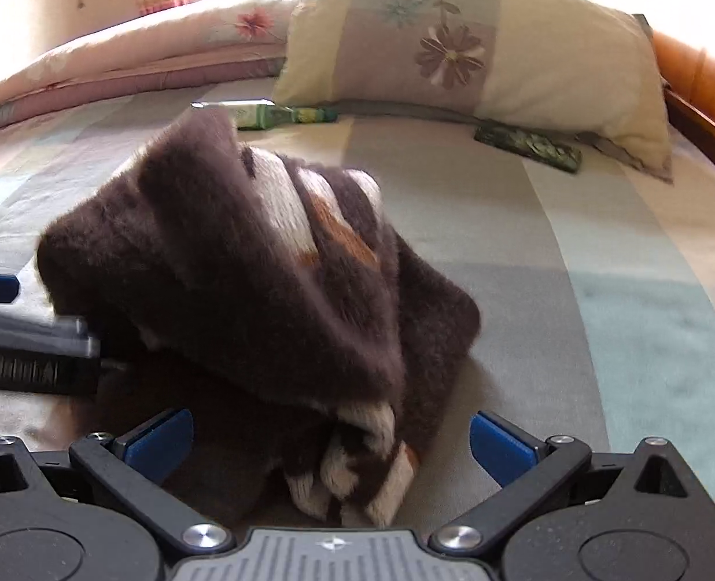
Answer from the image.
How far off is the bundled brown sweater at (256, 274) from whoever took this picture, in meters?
Roughly 0.132 m from the viewpoint.
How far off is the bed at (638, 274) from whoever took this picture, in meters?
Roughly 0.365 m from the viewpoint.
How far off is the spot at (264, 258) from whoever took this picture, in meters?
Roughly 0.132 m from the viewpoint.
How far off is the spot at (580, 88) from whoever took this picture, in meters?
Roughly 0.535 m from the viewpoint.
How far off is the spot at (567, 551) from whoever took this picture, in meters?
Roughly 0.049 m from the viewpoint.
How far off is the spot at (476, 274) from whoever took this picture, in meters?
Roughly 0.364 m from the viewpoint.
